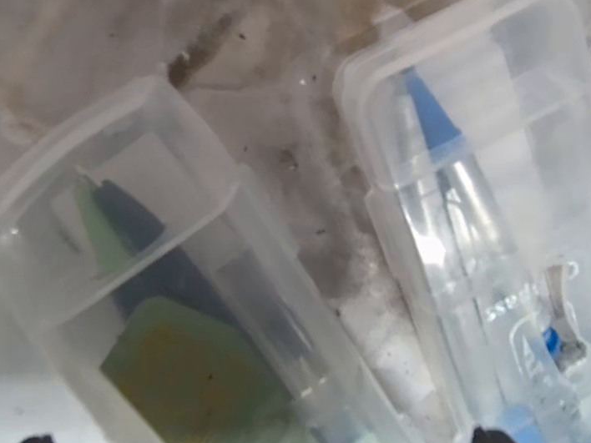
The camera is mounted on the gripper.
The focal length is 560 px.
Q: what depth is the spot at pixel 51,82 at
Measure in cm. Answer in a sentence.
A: The distance from the camera to the spot at pixel 51,82 is 9 centimeters.
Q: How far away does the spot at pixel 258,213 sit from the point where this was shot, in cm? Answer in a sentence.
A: From the viewpoint of this photo, the spot at pixel 258,213 is 11 centimeters away.
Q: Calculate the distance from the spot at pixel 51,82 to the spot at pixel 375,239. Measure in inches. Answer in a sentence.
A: The estimated distance from the spot at pixel 375,239 to the spot at pixel 51,82 is 3 inches.
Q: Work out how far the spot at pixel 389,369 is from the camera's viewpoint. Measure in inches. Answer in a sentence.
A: Measured from the camera, the spot at pixel 389,369 is 5 inches away.
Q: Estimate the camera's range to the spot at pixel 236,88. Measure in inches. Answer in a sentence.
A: The camera sees the spot at pixel 236,88 at a depth of 4 inches.
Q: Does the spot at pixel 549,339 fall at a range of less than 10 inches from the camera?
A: yep
